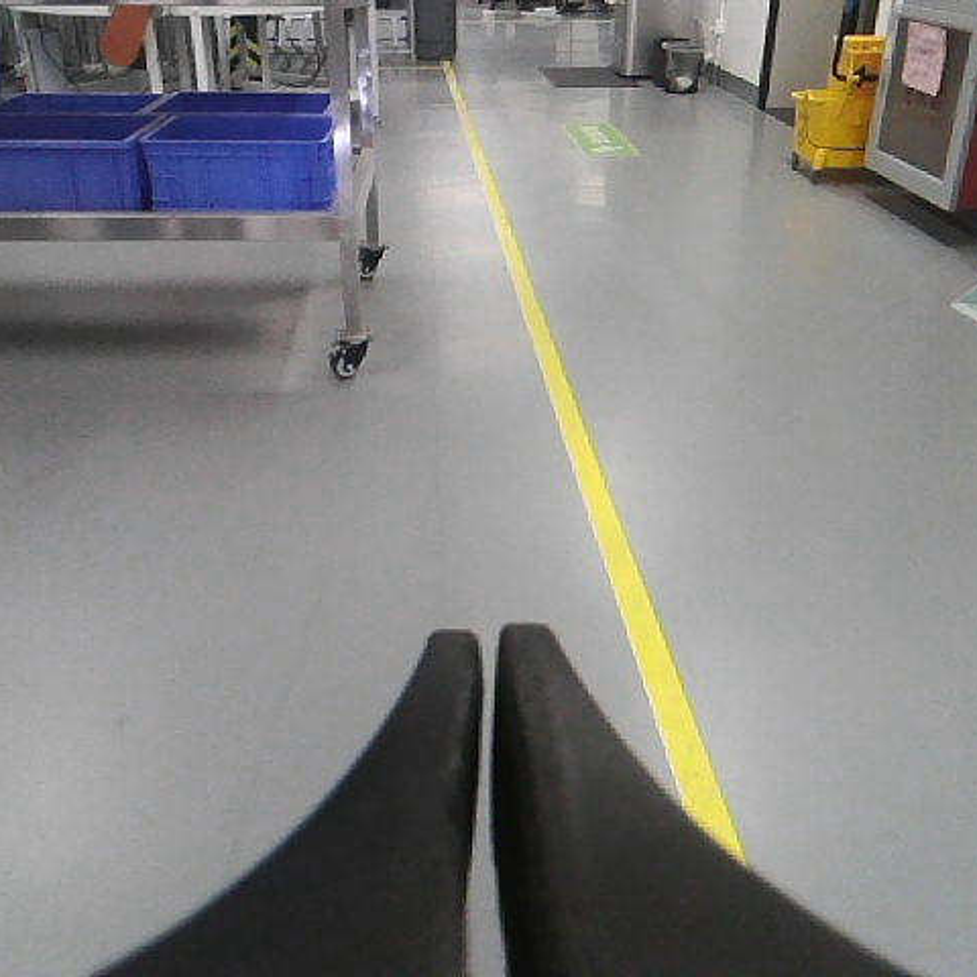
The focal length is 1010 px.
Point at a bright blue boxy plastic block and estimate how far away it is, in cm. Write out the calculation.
Pixel: (206, 161)
Opposite edges: (147, 162), (332, 162)
Size in the image = 332 - 147 = 185 px
True size ≈ 40.4 cm
Distance = focal length · true size / size in the image = 1010 · 40.4 / 185 = 220.6 cm
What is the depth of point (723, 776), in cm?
131.9
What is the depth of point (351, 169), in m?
2.209
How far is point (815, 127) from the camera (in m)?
4.123
